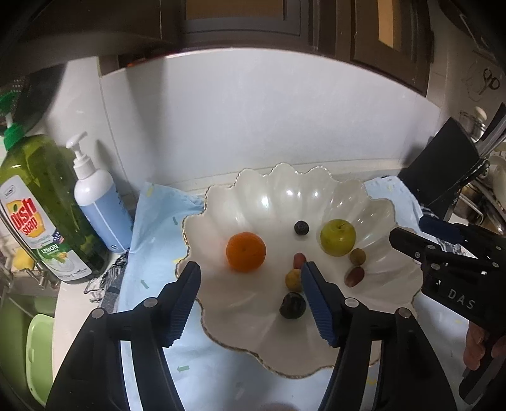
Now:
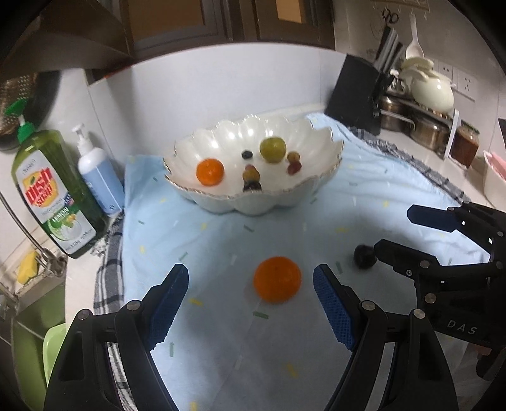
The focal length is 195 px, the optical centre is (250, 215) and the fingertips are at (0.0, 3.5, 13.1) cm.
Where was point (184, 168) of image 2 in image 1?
[212, 233]
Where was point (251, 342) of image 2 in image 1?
out of view
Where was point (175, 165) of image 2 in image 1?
[199, 234]
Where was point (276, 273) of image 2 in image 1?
out of view
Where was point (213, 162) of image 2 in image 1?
[252, 240]
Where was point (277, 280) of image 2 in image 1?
out of view
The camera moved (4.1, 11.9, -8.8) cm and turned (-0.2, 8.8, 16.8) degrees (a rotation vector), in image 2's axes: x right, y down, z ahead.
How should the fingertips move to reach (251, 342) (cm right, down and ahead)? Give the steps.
In image 1: out of view, so can't triangulate
Depth by eye ≈ 14.9 cm
Right of the camera ≈ 0.1 cm
Down from the camera ≈ 11.6 cm
From the fingertips = (right, down, depth) - fingertips = (0.1, 11.6, 14.9) - (0.0, 3.5, 13.1) = (0.1, 8.1, 1.8) cm
If I closed now, would that point be between the fingertips? no
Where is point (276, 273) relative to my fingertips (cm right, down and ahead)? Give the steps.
In image 1: out of view, so can't triangulate
Depth by eye ≈ 16.7 cm
Right of the camera ≈ 2.3 cm
Down from the camera ≈ 5.3 cm
From the fingertips = (right, down, depth) - fingertips = (2.3, 5.3, 16.7) - (0.0, 3.5, 13.1) = (2.3, 1.8, 3.6) cm
If I closed now, would that point be between the fingertips? no
